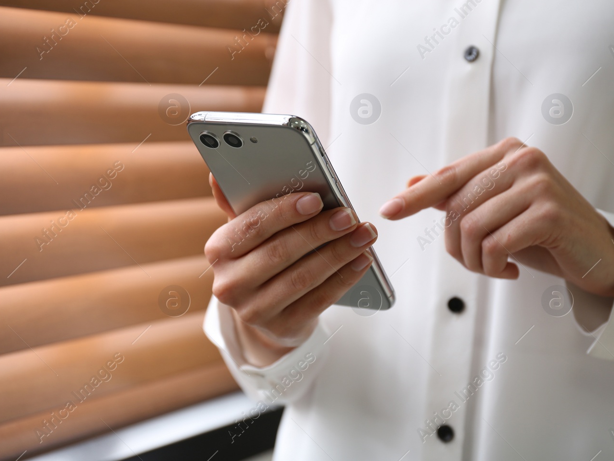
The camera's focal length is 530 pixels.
In this image, the depth of the silver smartphone at (278, 174) is roughly 30.1 centimeters.
Width-wise, the silver smartphone at (278, 174) comes in at 7.3 centimeters.
The longest side of the silver smartphone at (278, 174) is approximately 14.8 centimeters.
